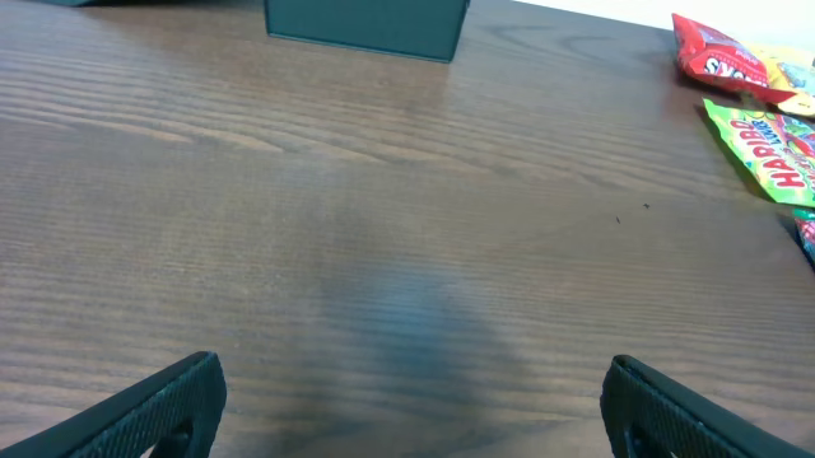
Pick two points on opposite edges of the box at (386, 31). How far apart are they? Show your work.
Actual size ≈ 18.2 cm
Edges: (268, 31), (460, 31)
Apparent size = 460 - 268 = 192 px
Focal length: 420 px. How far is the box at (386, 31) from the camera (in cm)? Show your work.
Distance = focal length · actual size / apparent size = 420 · 18.2 / 192 = 39.8 cm
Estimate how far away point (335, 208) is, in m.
0.276
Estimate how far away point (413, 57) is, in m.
0.413
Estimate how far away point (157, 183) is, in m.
0.260
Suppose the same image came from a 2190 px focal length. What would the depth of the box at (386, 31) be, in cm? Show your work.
Distance = focal length · actual size / apparent size = 2190 · 18.2 / 192 = 207.6 cm
